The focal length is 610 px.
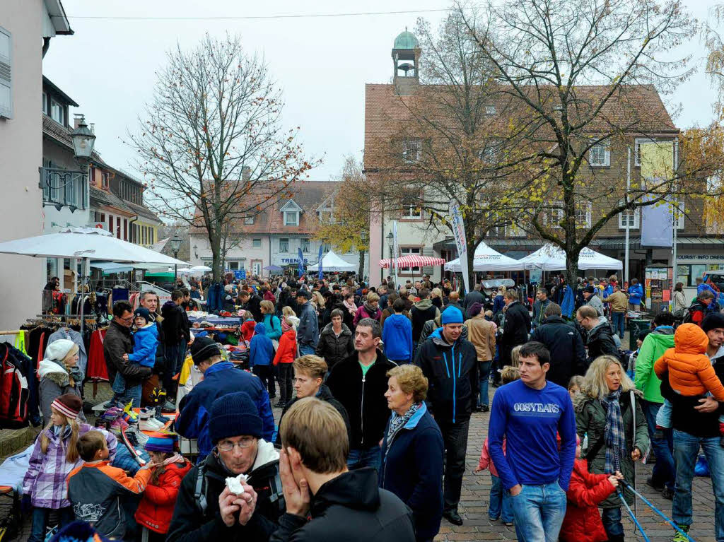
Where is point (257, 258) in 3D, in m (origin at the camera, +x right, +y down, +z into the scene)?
(-11.65, -1.34, 68.06)

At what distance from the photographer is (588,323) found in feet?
24.3

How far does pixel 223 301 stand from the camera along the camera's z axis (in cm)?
2002

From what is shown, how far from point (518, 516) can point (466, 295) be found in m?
9.76

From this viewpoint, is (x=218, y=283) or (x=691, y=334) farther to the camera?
(x=218, y=283)

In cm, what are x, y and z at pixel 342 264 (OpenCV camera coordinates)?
(-118, -39, 3691)

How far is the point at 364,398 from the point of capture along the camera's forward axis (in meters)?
5.29

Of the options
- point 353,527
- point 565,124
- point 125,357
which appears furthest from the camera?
point 565,124

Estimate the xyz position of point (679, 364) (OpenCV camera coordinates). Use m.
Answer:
(2.66, 0.79, 5.12)

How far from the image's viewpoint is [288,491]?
221cm

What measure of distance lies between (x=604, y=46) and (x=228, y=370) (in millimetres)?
13934

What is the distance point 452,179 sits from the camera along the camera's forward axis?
2111 cm

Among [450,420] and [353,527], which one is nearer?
[353,527]

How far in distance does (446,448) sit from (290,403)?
200cm

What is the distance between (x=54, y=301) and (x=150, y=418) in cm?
878

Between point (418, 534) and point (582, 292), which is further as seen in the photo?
point (582, 292)

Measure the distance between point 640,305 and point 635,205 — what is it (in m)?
9.51

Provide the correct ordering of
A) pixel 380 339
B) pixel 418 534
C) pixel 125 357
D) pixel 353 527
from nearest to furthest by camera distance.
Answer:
pixel 353 527, pixel 418 534, pixel 380 339, pixel 125 357

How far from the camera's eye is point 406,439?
3836mm

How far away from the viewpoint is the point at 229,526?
2385mm

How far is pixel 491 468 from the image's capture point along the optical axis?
577cm

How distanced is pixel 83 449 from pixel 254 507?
256 centimetres

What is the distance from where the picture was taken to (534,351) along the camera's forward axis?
4148 millimetres
